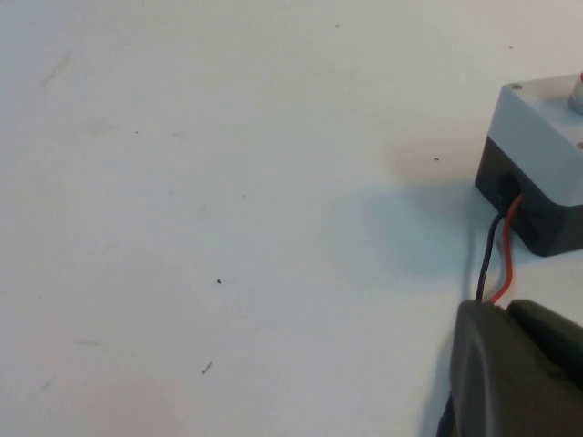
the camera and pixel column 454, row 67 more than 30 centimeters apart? Yes
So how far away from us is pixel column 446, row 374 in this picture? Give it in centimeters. 25.0 centimeters
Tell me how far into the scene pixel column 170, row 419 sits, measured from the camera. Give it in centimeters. 23.6 centimeters
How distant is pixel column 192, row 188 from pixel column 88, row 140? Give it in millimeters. 100 millimeters
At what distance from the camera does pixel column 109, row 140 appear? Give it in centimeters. 39.7 centimeters
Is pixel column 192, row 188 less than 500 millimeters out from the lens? Yes
